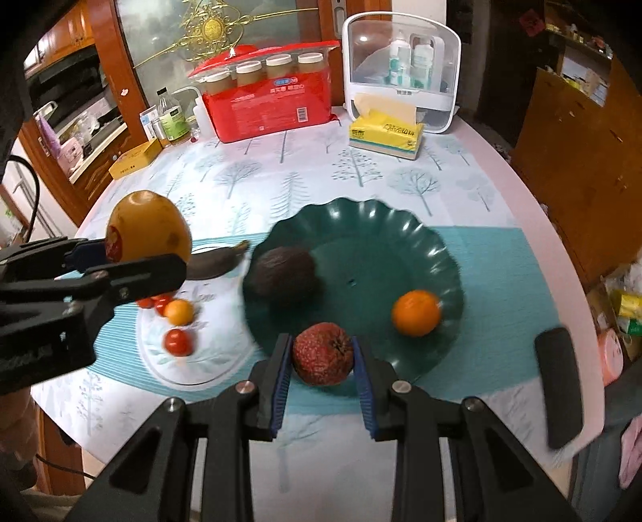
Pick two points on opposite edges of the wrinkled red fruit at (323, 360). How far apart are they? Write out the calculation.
Real span ≈ 3.0 cm
Opposite edges: (320, 322), (325, 386)
Apparent span = sqrt((325 - 320)^2 + (386 - 322)^2) = 64 px
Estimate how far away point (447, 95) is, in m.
0.37
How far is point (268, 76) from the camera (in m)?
0.39
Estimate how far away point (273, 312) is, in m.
0.26
